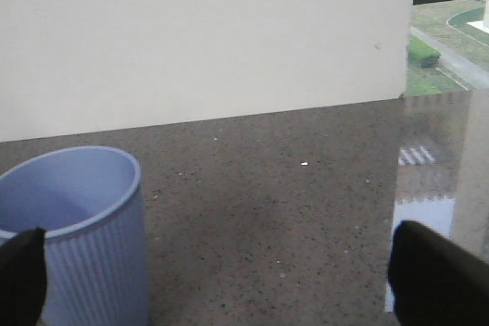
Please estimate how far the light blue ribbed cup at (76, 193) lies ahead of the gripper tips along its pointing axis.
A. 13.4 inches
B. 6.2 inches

B

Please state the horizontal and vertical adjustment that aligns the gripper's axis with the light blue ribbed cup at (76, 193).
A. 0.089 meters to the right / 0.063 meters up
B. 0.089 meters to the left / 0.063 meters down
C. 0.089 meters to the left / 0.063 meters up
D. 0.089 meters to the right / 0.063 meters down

B

